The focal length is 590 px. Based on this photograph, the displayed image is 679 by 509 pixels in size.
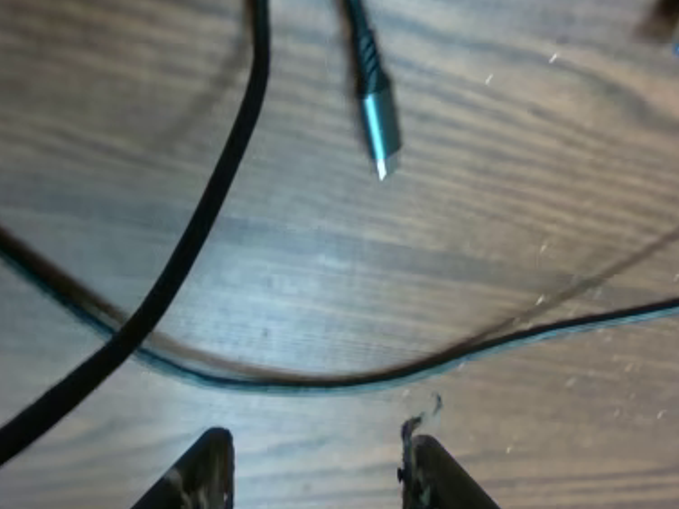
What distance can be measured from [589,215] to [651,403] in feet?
0.35

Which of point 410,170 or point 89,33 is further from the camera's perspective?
point 410,170

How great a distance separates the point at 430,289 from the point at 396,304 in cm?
1.3

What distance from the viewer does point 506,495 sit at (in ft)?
0.90

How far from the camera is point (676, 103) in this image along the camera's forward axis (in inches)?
7.18

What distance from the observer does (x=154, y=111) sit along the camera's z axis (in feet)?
0.52

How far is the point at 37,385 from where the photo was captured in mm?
201

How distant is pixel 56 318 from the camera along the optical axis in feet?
0.62

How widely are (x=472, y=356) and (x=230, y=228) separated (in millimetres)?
106

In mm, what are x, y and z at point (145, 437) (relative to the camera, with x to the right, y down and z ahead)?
(-74, 70, 221)

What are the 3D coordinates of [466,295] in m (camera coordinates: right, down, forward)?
(0.045, 0.014, 0.209)

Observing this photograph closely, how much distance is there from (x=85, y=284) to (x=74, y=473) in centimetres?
9.0

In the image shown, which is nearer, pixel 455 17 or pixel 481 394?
pixel 455 17

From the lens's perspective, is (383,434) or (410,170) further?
(383,434)

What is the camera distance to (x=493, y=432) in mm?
249

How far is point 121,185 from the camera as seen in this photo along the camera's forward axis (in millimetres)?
169

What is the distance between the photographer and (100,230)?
0.17 metres
